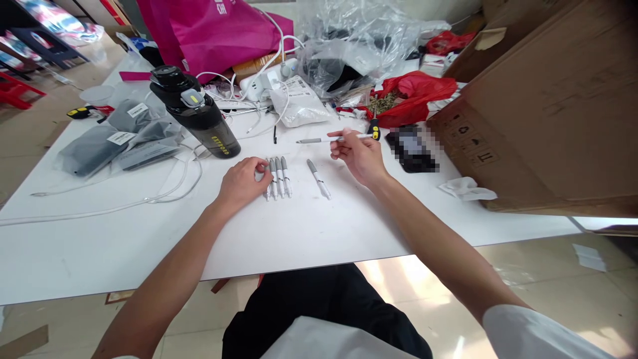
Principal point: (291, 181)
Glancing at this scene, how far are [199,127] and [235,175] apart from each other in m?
0.139

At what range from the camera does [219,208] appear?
285 mm

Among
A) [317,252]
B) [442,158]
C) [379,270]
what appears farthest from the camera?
[379,270]

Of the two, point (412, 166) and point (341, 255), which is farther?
point (412, 166)

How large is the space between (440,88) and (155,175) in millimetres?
716

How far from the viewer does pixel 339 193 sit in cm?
35.8

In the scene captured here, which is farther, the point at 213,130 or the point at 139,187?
the point at 139,187

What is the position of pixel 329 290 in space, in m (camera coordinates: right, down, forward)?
(0.082, 0.315, 0.341)

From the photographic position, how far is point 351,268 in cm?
38.0

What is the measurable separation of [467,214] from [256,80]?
0.721 meters

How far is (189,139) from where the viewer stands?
44.7 centimetres

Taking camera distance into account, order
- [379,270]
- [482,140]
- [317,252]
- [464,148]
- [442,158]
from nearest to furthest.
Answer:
[317,252] < [482,140] < [464,148] < [442,158] < [379,270]

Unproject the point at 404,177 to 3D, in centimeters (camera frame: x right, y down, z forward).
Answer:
(28.7, -1.4, 40.0)

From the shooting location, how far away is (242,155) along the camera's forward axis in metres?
0.418

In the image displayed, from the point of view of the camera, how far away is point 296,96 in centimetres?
43.9

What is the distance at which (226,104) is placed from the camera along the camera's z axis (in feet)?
1.618

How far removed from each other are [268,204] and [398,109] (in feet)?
1.485

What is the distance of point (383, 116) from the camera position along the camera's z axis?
17.54 inches

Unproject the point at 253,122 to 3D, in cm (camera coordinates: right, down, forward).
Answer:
(-11.9, -23.8, 47.5)

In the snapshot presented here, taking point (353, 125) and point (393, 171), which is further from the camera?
point (353, 125)

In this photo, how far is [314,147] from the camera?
0.434 meters

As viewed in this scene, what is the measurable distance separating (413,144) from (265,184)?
16.22 inches

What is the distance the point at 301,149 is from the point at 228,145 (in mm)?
188
